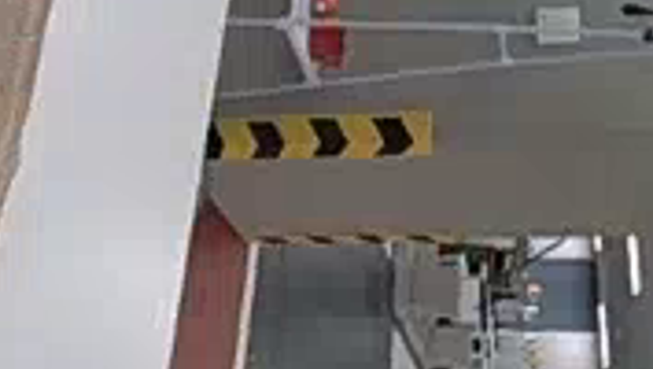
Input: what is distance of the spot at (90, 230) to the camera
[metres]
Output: ~0.433 metres.
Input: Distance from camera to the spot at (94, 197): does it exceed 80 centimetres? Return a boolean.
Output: False
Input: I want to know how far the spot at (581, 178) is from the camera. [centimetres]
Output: ~239.2 centimetres.
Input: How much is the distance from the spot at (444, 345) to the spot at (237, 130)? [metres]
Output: ~6.585 metres.
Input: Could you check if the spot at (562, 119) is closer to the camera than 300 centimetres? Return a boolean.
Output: True
